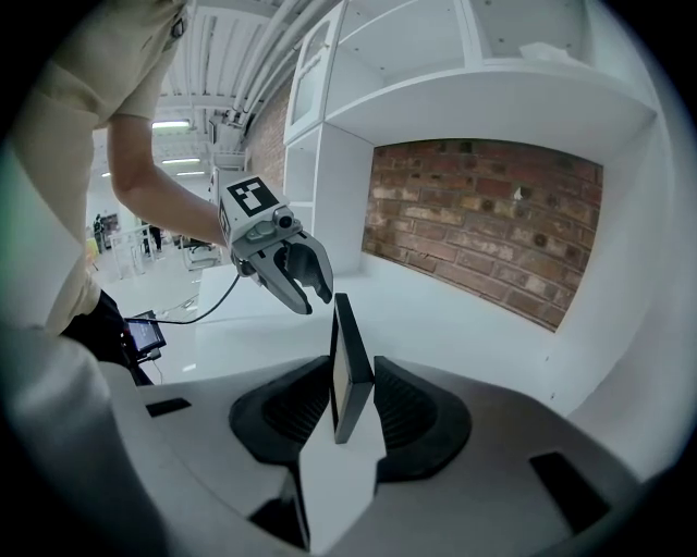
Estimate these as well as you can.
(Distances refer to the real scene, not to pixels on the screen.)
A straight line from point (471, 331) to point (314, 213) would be 0.560m long.
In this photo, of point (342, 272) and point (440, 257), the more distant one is point (342, 272).
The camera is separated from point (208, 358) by 0.243m.
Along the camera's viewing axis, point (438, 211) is 0.501m out.
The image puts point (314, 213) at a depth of 0.489m.
